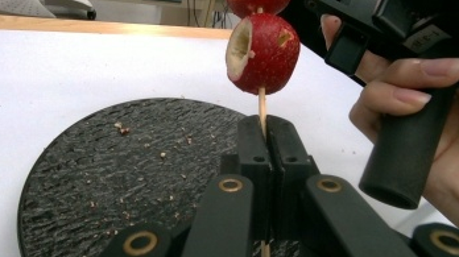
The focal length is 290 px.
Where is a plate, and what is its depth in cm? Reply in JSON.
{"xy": [119, 177], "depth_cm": 20.2}
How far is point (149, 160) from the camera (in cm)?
22.5
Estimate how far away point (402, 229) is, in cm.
25.4
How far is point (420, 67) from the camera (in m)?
0.121
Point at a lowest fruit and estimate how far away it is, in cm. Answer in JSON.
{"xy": [263, 53], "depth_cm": 9.4}
